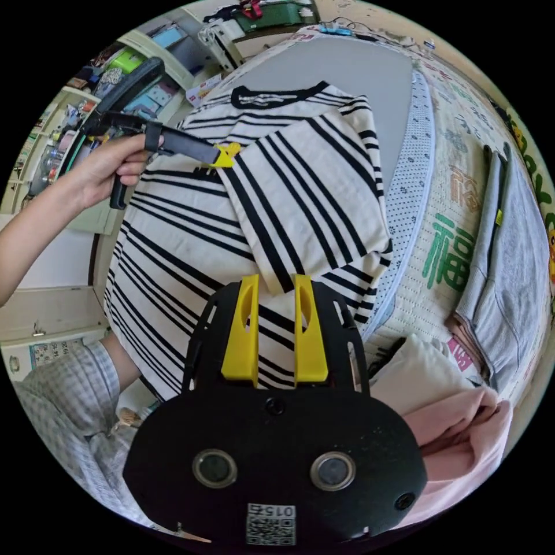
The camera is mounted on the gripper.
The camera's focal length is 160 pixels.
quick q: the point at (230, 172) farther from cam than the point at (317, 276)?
Yes.

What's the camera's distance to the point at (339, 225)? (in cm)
28.0 cm.

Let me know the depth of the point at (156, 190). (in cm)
43.3 cm.

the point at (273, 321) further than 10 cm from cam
Yes.

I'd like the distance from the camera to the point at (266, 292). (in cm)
32.2 cm.

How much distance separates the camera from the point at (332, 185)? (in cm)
28.2 cm.

